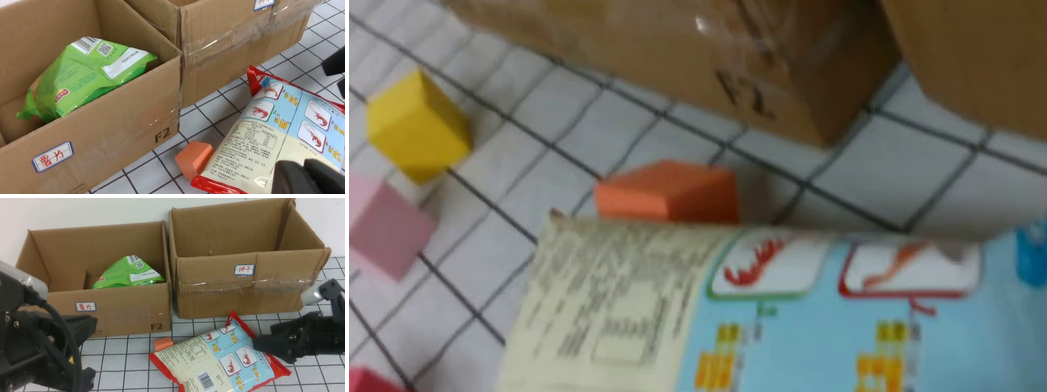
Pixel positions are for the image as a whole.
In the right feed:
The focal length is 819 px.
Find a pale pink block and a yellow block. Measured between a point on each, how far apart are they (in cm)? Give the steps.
Pale pink block: pixel (372, 226), depth ≈ 35.6 cm
Yellow block: pixel (420, 121), depth ≈ 38.2 cm
Offset in the image plane ≈ 5.3 cm
Depth offset = 38.2 − 35.6 = 2.6 cm
Distance = √(offset in the image plane² + depth offset²) = √(5.3² + 2.6²) = 5.9 cm
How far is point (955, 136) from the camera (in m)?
0.28
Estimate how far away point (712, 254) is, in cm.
20.7
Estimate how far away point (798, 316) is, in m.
0.18
